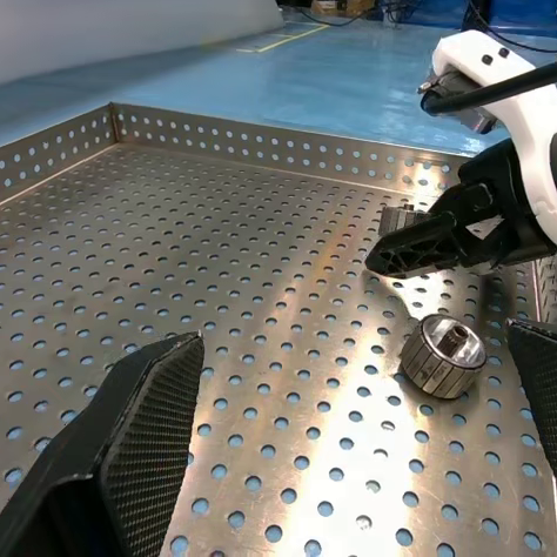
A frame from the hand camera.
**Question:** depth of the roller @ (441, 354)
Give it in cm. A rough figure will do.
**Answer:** 21 cm.

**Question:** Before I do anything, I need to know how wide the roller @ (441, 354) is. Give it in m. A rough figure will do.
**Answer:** 0.04 m.

